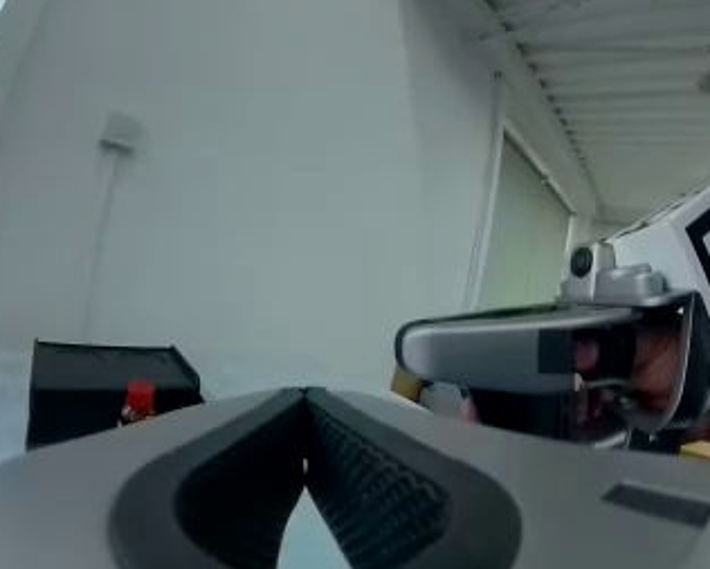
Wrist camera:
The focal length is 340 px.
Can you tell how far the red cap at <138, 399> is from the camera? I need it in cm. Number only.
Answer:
35.4
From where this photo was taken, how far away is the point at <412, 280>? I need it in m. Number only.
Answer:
1.660
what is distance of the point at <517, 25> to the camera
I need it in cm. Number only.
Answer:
179.2
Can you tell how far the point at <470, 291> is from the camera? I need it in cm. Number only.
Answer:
215.9
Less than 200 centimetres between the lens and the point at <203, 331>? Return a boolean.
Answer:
true
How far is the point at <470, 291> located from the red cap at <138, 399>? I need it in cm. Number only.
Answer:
205.8
